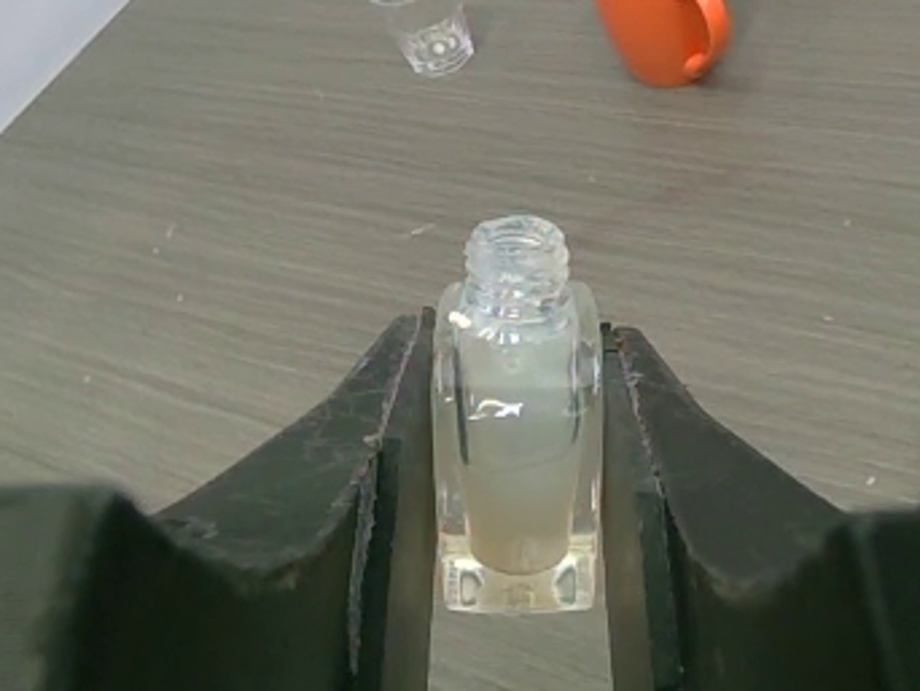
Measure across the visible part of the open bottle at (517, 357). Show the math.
Actual size ≈ 5.2 cm
Endpoints: (517, 216), (517, 614)
Size in the image = 614 - 216 = 398 px
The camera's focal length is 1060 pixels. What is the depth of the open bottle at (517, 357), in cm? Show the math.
Depth = focal length × actual size / size in the image = 1060 × 5.2 / 398 = 13.8 cm
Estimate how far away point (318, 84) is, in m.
0.781
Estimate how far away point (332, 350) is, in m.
0.603
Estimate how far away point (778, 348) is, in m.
0.527
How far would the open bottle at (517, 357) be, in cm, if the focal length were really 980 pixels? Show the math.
Depth = focal length × actual size / size in the image = 980 × 5.2 / 398 = 12.8 cm
